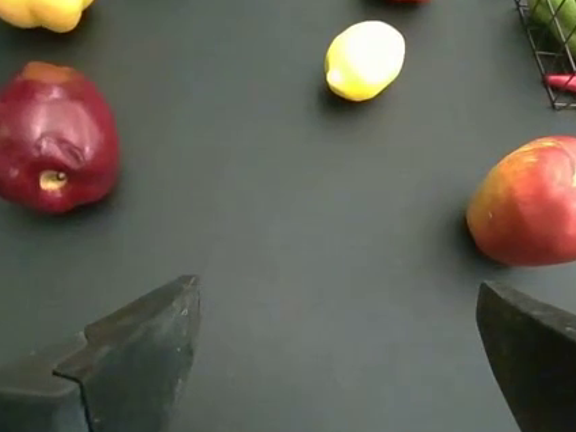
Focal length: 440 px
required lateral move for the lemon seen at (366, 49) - Right.
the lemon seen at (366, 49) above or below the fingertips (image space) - Above.
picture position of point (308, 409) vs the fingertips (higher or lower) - Lower.
